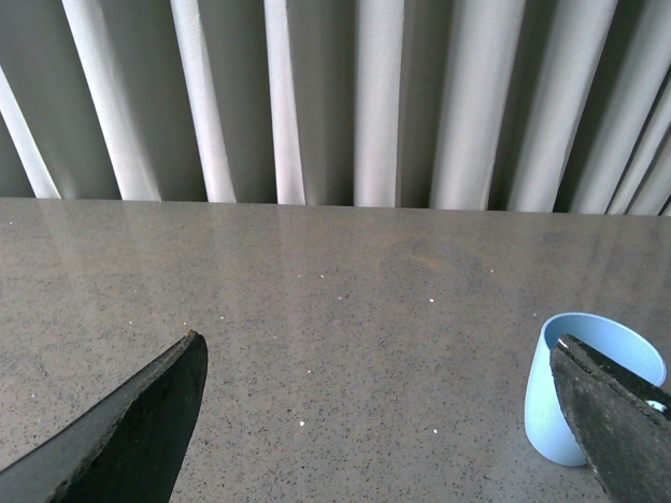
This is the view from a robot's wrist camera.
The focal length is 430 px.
Q: Report the depth value at the spot at (540, 283).
(A) 282 millimetres (B) 1030 millimetres (C) 539 millimetres
A: C
Q: Between the spot at (418, 295) and the spot at (80, 87), how far is it?
(A) 1026 millimetres (B) 597 millimetres
A: B
Q: Find the distance between the spot at (199, 22) and the camera.
(A) 560 millimetres (B) 157 millimetres (C) 1057 millimetres (D) 296 millimetres
A: A
Q: depth from camera for the spot at (375, 164)
(A) 1286 millimetres (B) 362 millimetres (C) 682 millimetres (D) 2425 millimetres
A: C
